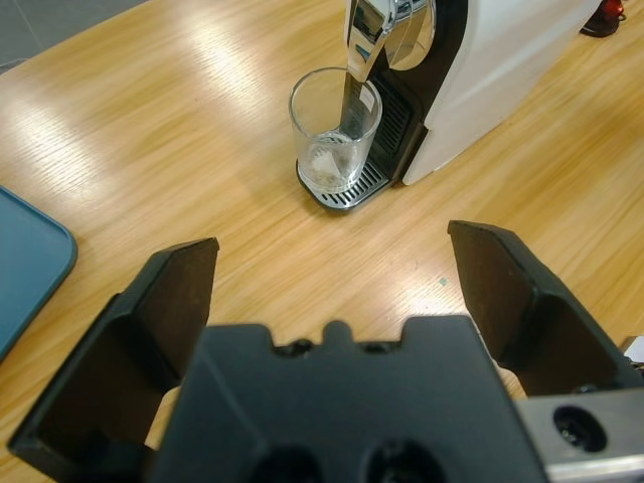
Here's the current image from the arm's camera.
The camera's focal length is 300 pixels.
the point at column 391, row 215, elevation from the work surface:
0.00 meters
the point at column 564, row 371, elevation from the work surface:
0.22 meters
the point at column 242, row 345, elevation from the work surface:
0.24 meters
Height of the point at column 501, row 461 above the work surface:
0.25 meters
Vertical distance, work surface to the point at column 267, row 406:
0.25 meters
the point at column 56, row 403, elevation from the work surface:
0.23 meters
